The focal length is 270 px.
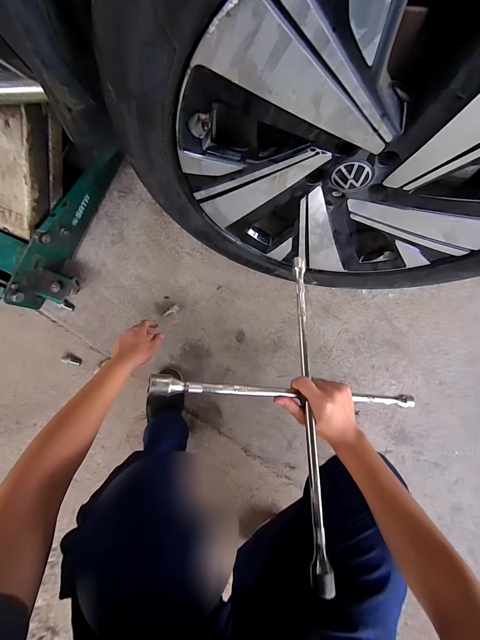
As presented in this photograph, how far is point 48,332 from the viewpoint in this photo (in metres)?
0.770

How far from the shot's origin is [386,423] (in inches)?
30.79

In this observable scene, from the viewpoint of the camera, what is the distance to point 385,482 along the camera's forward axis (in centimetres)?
38.6

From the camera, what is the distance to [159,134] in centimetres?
36.8

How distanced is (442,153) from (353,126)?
0.118 metres

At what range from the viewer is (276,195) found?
1.571 ft

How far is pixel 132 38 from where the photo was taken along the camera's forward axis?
260mm

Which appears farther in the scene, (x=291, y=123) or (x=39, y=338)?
(x=39, y=338)

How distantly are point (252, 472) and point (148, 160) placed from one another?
0.781 metres

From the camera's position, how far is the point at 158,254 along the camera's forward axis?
813 mm

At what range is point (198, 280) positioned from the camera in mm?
803

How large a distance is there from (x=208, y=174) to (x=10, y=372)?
77.2cm

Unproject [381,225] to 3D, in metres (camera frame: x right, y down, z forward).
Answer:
(0.262, -0.174, 0.492)

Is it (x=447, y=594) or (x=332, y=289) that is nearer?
(x=447, y=594)

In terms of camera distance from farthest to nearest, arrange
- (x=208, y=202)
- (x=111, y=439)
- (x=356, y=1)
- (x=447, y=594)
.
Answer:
(x=111, y=439), (x=208, y=202), (x=447, y=594), (x=356, y=1)

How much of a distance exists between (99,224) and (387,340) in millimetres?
943

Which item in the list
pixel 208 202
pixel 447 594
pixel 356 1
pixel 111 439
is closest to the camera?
pixel 356 1

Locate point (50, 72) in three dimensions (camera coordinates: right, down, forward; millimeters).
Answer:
(-262, -342, 368)

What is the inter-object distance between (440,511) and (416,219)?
824 millimetres

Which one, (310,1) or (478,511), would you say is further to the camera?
(478,511)

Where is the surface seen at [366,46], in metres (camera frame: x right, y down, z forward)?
(0.118, -0.255, 0.248)

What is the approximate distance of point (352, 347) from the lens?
799 millimetres

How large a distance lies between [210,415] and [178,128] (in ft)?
2.202
